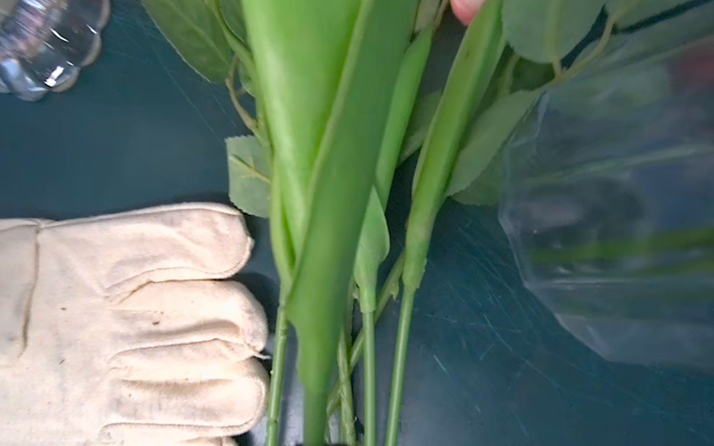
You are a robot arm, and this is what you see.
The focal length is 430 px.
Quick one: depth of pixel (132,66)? 21.7 cm.
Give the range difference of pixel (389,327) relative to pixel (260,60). Around 13.4 cm deeper.
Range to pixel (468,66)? Around 18.1 cm.
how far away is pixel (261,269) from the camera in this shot 20.8 cm.
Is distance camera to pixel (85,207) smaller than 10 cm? Nope.
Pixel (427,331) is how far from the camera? I'd say 20.5 cm.
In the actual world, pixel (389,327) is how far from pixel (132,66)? Just about 18.3 cm.
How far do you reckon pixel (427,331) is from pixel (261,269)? Looks like 8.3 cm.
